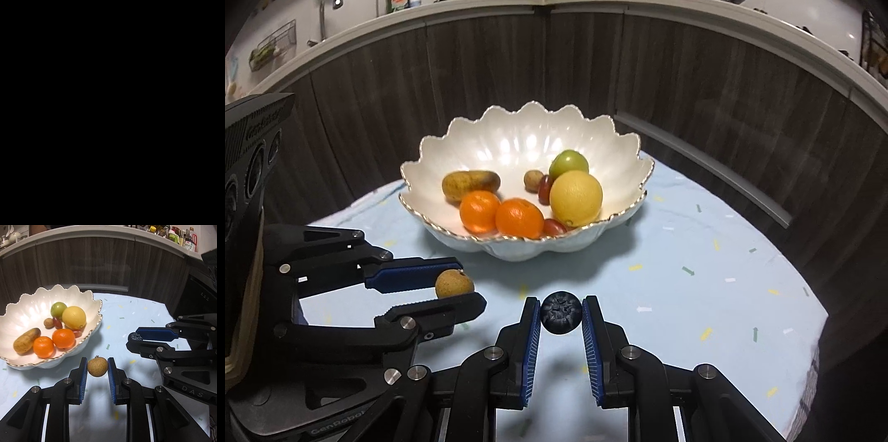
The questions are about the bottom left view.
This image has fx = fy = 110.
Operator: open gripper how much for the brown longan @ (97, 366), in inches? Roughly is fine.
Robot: Around 1 inch, I'd say.
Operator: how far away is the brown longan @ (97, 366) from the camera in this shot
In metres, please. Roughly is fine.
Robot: The depth is 0.11 metres.
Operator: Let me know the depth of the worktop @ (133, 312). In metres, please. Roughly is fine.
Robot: That's 0.34 metres.
